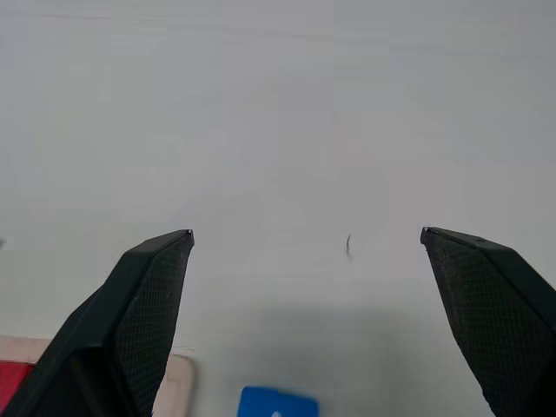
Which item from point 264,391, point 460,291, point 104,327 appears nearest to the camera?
point 104,327

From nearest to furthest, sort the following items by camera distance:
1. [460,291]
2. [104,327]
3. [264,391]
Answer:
1. [104,327]
2. [460,291]
3. [264,391]

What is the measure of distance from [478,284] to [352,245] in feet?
0.381

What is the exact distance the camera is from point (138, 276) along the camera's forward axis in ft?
0.224

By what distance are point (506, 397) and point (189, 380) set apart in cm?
12.7

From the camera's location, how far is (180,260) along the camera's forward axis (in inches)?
3.63

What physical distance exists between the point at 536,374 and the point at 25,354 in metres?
0.186

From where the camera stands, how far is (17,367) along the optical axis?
5.68 inches

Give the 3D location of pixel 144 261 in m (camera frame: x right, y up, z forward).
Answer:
(-0.027, -0.011, 0.072)

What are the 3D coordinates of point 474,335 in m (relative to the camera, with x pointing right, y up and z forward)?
(0.045, -0.029, 0.077)

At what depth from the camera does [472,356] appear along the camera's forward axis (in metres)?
0.077

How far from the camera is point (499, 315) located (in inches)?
2.71

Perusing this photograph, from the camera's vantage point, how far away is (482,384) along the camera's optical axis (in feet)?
0.240

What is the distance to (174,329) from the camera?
0.085 m

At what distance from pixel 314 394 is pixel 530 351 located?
0.351ft

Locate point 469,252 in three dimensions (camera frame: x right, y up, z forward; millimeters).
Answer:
(46, -10, 80)

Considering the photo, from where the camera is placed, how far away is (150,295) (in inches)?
2.77

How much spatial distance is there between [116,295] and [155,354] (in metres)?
0.017

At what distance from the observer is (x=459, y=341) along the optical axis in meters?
0.083

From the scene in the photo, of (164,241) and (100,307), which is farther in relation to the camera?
(164,241)

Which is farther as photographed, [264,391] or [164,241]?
[264,391]
